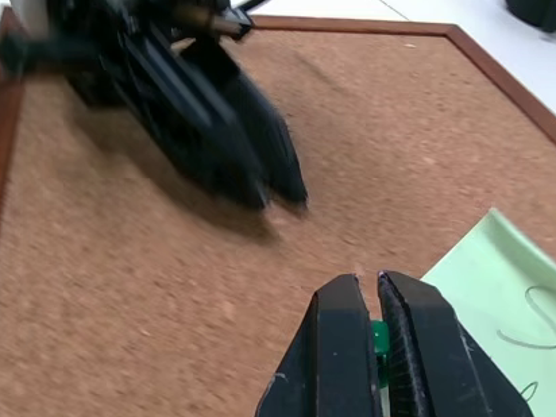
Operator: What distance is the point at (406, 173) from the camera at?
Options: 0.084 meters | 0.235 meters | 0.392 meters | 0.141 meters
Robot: 0.235 meters
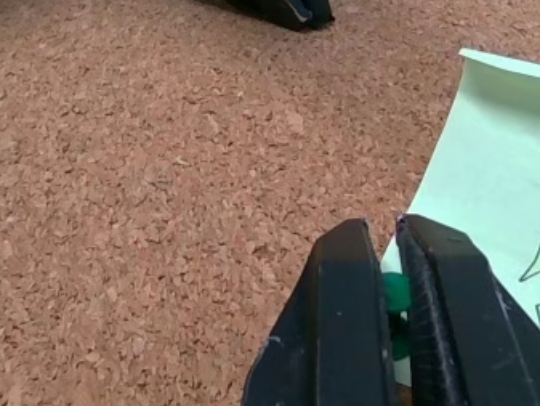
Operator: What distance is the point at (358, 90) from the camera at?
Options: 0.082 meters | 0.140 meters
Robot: 0.140 meters
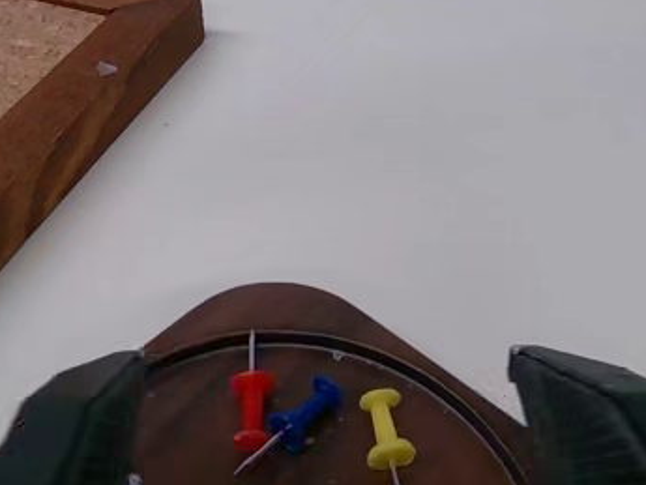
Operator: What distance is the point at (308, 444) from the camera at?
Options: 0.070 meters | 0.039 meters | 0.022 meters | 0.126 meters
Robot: 0.126 meters
